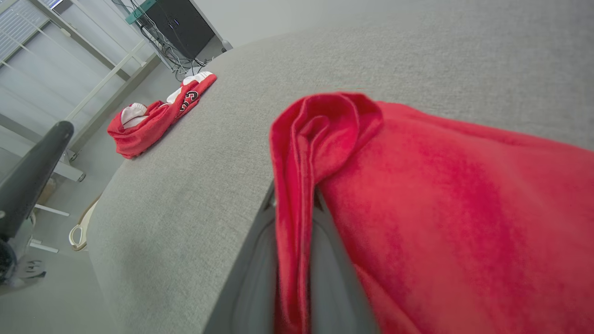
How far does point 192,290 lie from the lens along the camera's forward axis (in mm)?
180

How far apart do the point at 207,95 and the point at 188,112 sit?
0.139 ft

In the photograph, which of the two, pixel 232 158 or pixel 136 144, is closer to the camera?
pixel 232 158

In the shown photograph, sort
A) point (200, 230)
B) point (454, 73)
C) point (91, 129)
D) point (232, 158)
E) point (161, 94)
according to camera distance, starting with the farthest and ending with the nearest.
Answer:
point (91, 129), point (161, 94), point (232, 158), point (200, 230), point (454, 73)

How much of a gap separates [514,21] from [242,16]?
2.805 ft

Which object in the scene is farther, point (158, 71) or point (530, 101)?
point (158, 71)

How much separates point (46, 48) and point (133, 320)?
317.1cm

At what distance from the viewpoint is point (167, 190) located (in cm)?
27.1

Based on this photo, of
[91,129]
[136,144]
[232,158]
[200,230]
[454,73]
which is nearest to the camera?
[454,73]

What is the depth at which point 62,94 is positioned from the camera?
221.8cm

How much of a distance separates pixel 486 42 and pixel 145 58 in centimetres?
328.7

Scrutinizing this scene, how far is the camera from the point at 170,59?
1.922 metres

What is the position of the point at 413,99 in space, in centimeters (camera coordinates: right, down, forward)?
(8.9, -4.8, 16.9)

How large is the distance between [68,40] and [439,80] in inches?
129.87

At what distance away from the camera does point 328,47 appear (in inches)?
11.21

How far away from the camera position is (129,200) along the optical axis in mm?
317

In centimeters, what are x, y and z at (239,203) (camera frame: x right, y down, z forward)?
(-4.9, 3.5, 19.7)

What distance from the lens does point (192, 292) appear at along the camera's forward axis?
179 mm

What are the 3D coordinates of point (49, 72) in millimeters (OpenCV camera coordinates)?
(-2427, -897, 2101)

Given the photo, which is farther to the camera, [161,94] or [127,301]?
[161,94]

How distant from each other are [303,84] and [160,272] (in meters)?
0.240

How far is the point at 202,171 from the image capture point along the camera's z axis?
0.830 ft

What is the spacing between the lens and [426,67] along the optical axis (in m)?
0.183
